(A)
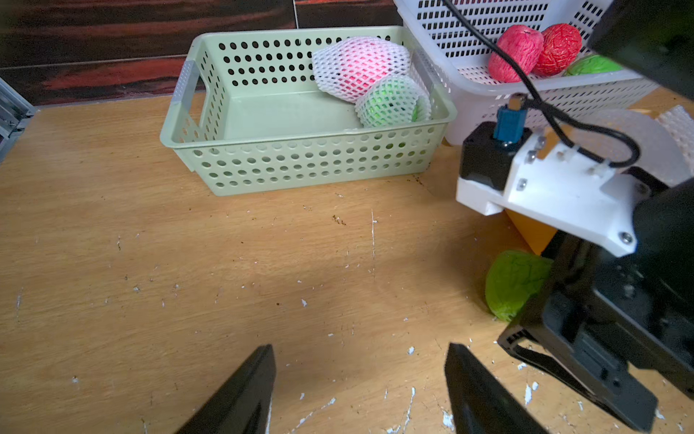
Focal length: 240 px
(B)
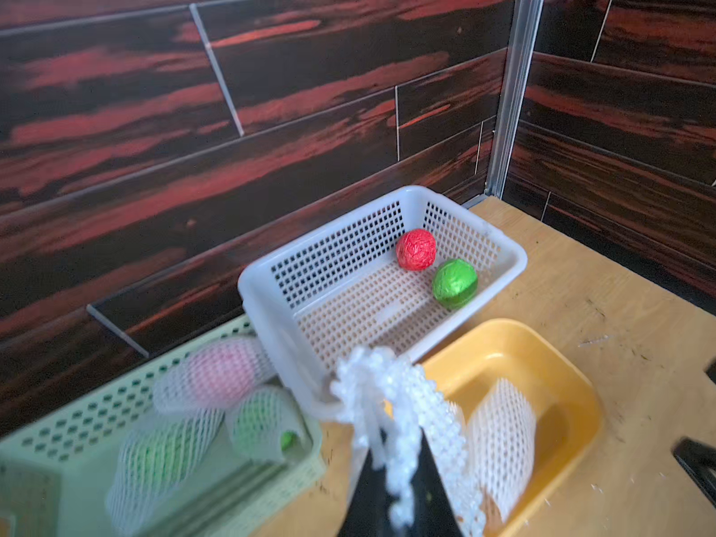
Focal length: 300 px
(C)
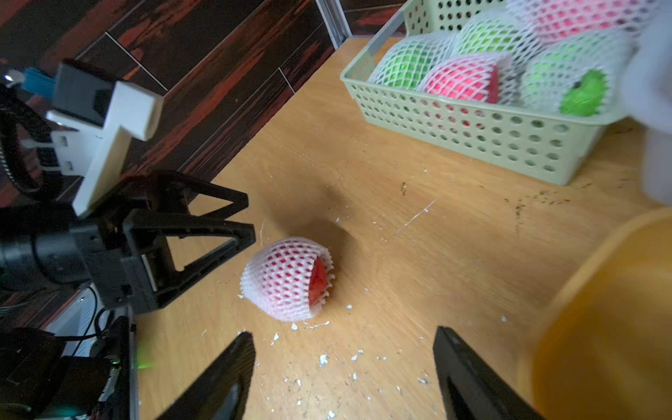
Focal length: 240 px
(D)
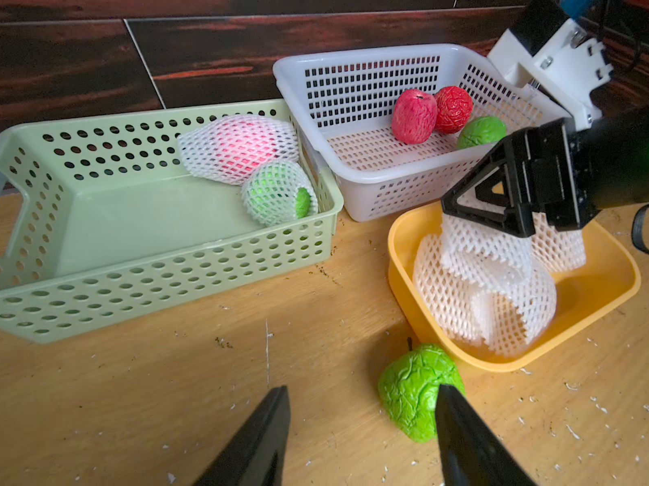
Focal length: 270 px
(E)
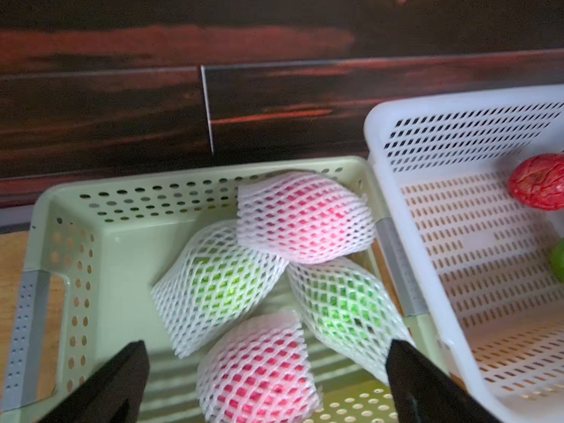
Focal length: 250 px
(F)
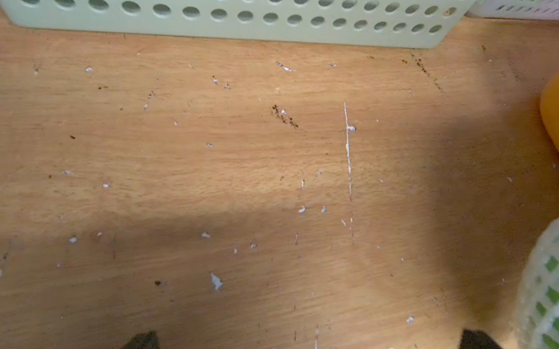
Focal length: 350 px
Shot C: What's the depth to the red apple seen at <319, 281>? 23.4 centimetres.
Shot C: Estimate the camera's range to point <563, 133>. 17.6 centimetres.
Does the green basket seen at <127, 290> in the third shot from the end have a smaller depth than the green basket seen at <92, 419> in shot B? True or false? True.
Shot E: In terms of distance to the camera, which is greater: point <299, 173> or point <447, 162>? Point <447, 162>.
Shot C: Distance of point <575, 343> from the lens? 16.3 centimetres.
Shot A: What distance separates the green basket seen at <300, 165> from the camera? 27.1 centimetres.
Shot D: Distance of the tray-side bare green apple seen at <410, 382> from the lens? 18.6 centimetres.
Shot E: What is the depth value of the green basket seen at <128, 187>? 20.5 centimetres.
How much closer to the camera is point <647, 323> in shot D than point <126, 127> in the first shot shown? 7.5 centimetres.
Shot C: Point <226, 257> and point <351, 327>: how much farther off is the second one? 5.6 centimetres.
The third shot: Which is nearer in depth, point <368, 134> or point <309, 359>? Point <309, 359>.
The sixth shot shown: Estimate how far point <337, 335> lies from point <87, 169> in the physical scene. 14.0 centimetres.
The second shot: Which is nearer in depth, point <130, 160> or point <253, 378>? Point <130, 160>.
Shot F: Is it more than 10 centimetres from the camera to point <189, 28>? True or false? True.
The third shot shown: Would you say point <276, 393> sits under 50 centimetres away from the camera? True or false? True.
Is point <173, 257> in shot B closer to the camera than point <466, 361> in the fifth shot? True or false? False.
